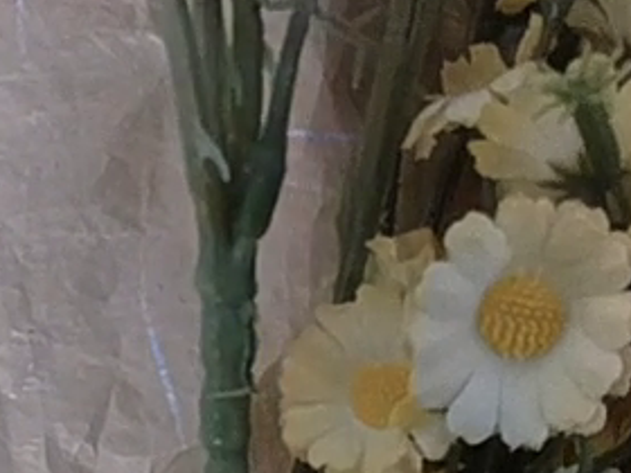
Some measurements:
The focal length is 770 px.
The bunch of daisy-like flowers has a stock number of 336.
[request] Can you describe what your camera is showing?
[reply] A thick green stem stands against a crinkled, shiny pale surface, with cream-white daisy-like flowers on the right.
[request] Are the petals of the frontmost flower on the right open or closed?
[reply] Open
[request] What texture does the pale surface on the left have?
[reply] Crinkled and shiny
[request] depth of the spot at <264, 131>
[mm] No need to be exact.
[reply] 103 mm
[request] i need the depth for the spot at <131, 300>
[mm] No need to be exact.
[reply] 115 mm
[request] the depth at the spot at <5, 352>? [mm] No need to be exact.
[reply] 115 mm
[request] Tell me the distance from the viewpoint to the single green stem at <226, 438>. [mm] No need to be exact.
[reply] 102 mm
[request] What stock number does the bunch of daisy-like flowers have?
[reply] Its stock number is 336.
